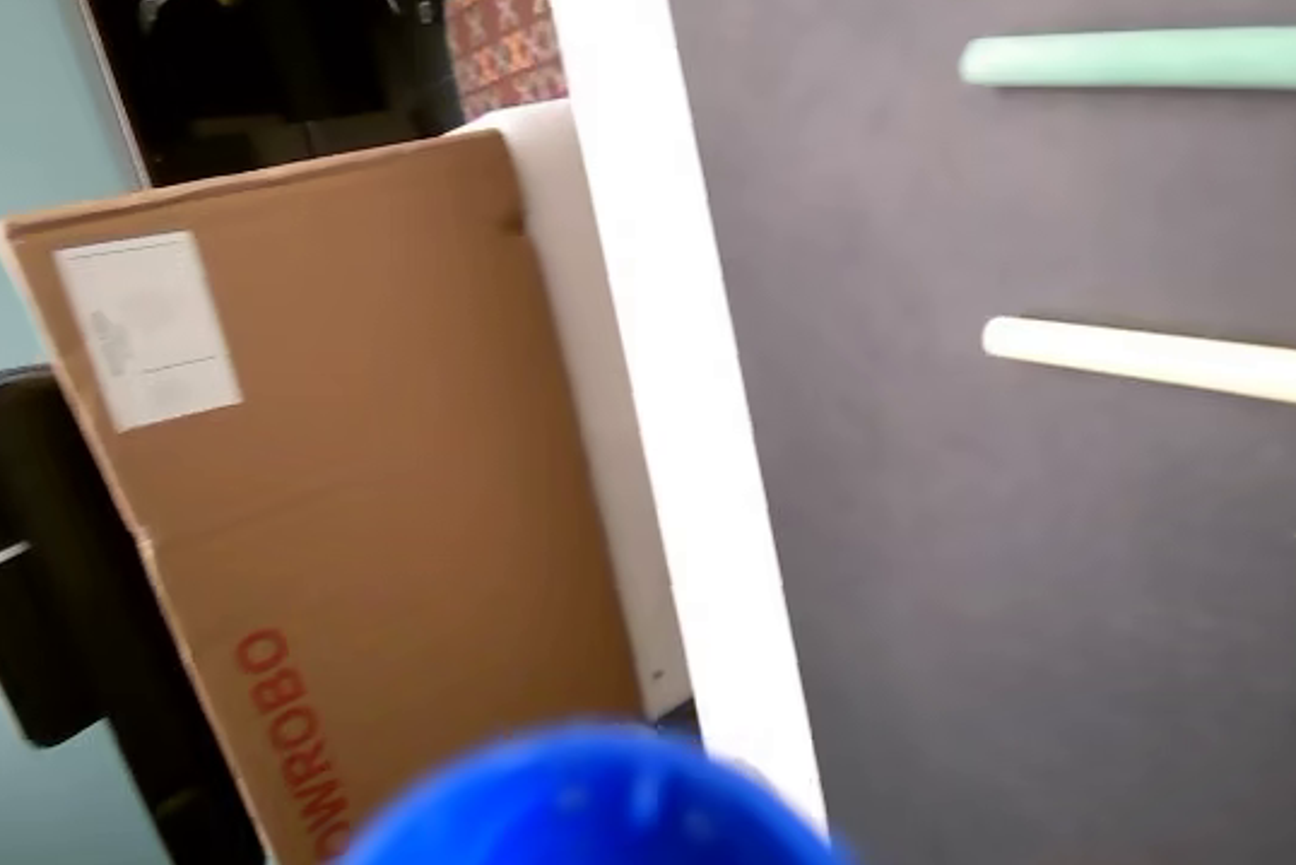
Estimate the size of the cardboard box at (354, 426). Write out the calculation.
Physical span ≈ 32.6 cm
Endpoints: (242, 178), (493, 733)
Apparent span = √((493 − 242)² + (733 − 178)²) = 609 px
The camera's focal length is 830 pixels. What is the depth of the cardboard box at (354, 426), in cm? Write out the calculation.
Depth = focal length × physical span / apparent span = 830 × 32.6 / 609 = 44.4 cm
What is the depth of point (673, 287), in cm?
32.0
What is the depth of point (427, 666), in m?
0.458
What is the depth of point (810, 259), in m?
0.253
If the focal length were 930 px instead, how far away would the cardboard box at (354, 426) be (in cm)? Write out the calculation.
Depth = focal length × physical span / apparent span = 930 × 32.6 / 609 = 49.8 cm
